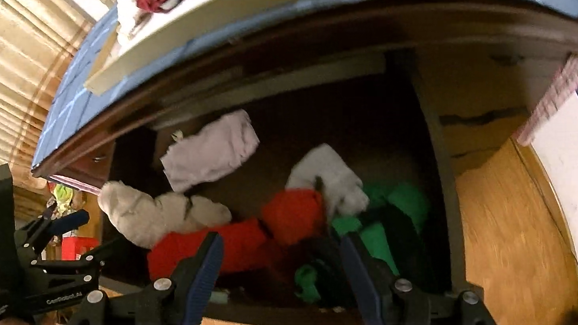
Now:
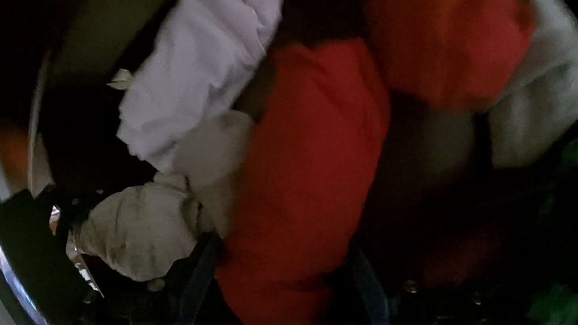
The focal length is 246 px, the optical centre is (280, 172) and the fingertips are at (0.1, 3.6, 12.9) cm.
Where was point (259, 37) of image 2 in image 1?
[240, 158]
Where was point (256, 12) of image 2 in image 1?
[244, 145]
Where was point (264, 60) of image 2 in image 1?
[239, 167]
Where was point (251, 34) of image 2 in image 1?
[237, 155]
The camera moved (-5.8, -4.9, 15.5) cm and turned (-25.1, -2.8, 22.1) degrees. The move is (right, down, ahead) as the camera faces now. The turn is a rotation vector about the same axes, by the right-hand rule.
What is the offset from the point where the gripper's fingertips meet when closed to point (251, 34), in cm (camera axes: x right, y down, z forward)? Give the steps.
In image 1: (237, 155)
Lens distortion: too large to triangulate
Depth ≈ 12.9 cm
Right of the camera ≈ -1.8 cm
Down from the camera ≈ -8.2 cm
Offset = (right, down, depth) - fingertips = (-1.8, -8.2, 12.9) - (0.1, 3.6, 12.9) = (-1.9, -11.8, 0.0) cm
Between the fingers? no
